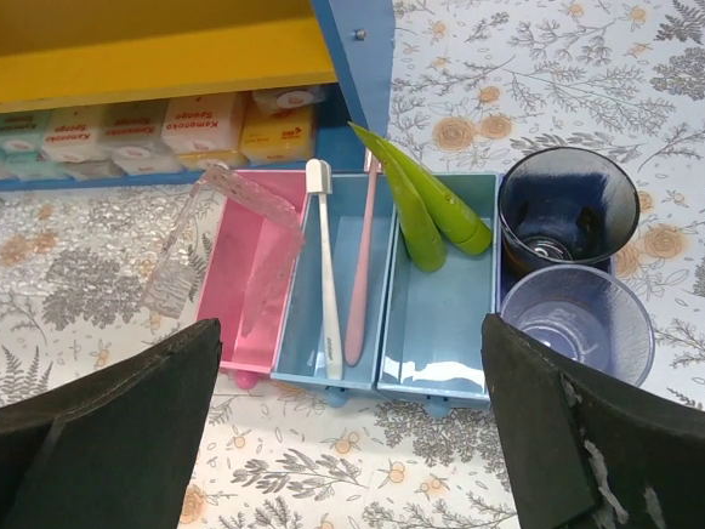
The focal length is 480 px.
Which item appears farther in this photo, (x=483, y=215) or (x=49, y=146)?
(x=49, y=146)

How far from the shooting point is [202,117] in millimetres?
450

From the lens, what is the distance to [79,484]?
0.074 m

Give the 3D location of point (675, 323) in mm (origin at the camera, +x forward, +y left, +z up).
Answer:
(358, -246, -45)

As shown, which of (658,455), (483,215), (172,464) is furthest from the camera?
(483,215)

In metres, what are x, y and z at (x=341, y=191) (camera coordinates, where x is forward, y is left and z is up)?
(0.405, 0.009, 0.062)

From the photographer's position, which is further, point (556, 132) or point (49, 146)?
point (49, 146)

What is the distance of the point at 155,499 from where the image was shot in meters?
0.102

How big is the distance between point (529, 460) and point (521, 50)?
47.4 centimetres

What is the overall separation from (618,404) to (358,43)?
335mm

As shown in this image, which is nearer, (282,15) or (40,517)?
(40,517)

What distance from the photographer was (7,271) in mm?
524

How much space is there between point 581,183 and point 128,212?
1.457 feet

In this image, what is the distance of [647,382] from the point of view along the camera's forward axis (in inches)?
13.70

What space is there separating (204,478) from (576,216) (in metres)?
0.362

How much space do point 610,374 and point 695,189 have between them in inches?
8.23

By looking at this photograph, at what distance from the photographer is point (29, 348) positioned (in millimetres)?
480

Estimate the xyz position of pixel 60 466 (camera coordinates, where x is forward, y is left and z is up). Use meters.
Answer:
(0.069, 0.043, -0.030)

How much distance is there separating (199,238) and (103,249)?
11.2cm

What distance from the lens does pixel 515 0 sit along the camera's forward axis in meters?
0.507

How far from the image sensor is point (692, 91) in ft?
1.391

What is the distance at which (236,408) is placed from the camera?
1.347 feet

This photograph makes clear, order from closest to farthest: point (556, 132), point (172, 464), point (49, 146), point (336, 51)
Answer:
1. point (172, 464)
2. point (336, 51)
3. point (556, 132)
4. point (49, 146)
